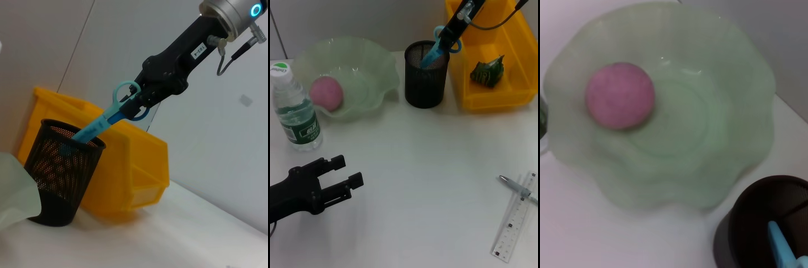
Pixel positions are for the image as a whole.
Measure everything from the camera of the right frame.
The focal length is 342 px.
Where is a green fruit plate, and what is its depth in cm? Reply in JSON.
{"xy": [716, 98], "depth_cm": 38.1}
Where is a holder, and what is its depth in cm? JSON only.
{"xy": [784, 222], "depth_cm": 30.5}
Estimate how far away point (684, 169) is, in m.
0.348
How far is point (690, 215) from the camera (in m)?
0.334
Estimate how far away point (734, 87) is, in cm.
36.7
